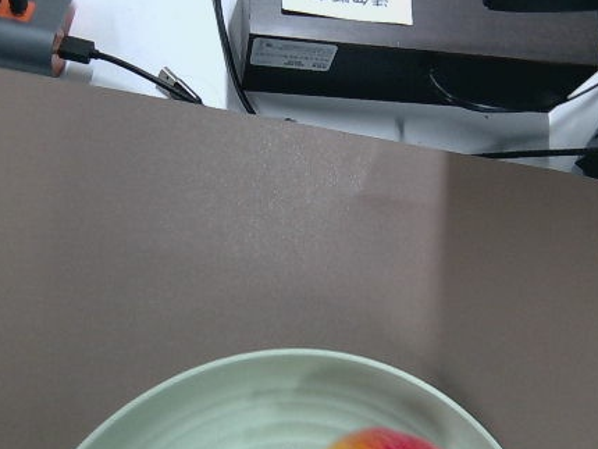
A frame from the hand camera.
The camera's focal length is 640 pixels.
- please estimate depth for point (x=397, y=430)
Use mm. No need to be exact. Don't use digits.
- two hundred seventy-one millimetres
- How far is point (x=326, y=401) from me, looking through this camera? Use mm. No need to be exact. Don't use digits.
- two hundred seventy-one millimetres
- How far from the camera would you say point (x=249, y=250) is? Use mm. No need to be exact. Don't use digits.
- two hundred ninety millimetres
